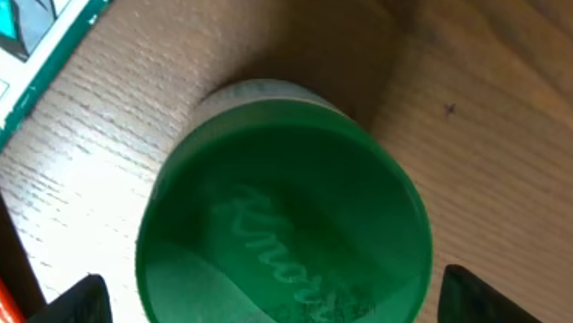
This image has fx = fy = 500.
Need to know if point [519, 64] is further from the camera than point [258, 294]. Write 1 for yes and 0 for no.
1
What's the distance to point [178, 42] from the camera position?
Around 18 cm.
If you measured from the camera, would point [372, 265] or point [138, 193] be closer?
Pretty sure it's point [372, 265].
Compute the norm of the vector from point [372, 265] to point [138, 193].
The distance is about 11 cm.
